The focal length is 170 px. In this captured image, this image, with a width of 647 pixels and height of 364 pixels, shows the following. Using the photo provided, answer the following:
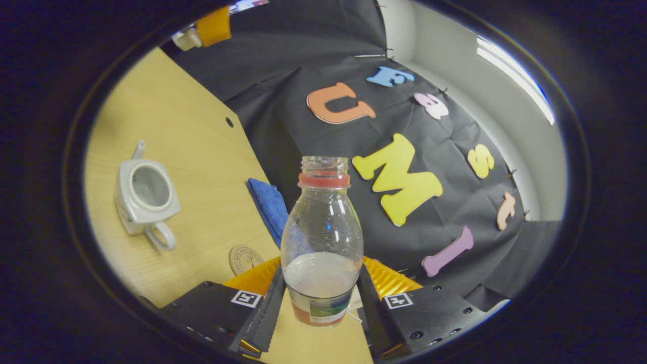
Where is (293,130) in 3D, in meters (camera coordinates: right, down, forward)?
(-0.149, -0.303, 0.732)

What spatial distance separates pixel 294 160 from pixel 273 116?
1.151ft

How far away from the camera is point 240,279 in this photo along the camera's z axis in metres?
0.082

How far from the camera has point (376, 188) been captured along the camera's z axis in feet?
2.069

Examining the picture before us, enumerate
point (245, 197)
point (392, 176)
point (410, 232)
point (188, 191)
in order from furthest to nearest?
point (392, 176)
point (410, 232)
point (245, 197)
point (188, 191)

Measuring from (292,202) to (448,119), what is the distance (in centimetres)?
107.0

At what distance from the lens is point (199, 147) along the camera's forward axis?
0.329 meters

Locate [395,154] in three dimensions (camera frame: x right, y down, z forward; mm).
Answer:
(314, -155, 662)

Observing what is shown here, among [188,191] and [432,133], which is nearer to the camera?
[188,191]

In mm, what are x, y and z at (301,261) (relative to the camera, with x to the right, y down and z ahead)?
(-15, 56, 95)

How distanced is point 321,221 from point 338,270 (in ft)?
0.127

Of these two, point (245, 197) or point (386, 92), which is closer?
point (245, 197)

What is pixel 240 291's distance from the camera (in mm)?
64

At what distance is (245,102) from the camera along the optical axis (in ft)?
2.730

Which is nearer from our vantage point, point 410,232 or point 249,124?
point 410,232

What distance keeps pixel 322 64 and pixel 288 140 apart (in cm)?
78.5

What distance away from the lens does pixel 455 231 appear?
1.672ft

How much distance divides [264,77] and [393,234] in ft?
4.067

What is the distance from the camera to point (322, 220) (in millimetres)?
98

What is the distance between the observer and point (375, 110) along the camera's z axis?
763 mm

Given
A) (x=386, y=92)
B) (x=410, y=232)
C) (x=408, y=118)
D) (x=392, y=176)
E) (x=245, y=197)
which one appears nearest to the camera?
(x=245, y=197)

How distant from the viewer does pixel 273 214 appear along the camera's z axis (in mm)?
432

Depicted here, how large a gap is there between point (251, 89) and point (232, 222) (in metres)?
1.004
